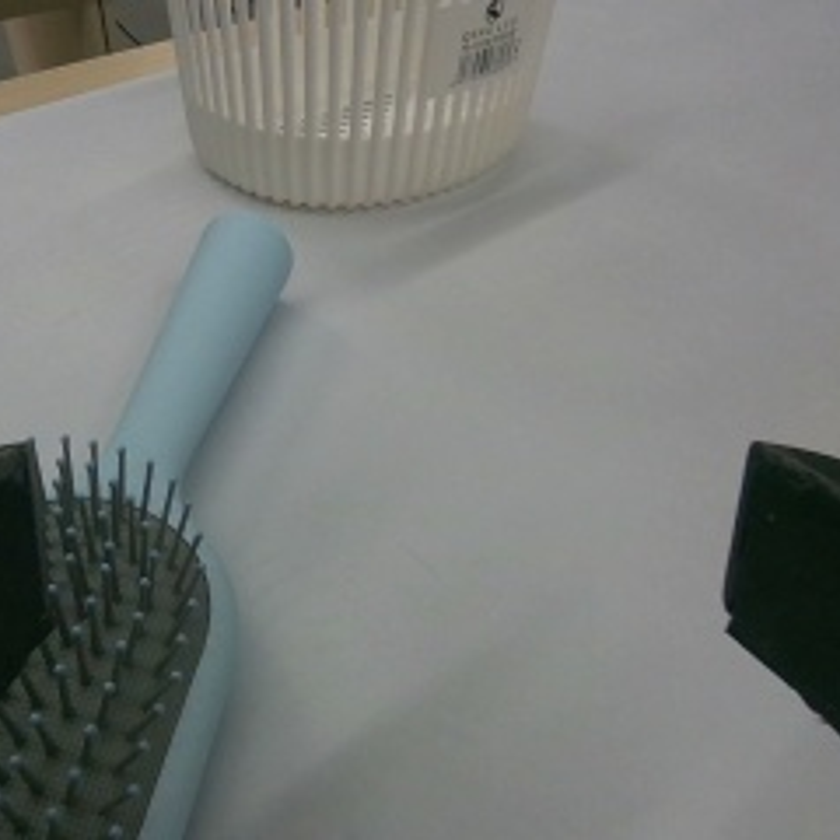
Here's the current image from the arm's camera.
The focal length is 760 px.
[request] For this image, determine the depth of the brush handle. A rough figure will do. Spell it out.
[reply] Twenty-three centimetres
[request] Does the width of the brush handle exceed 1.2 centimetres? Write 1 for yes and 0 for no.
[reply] 1
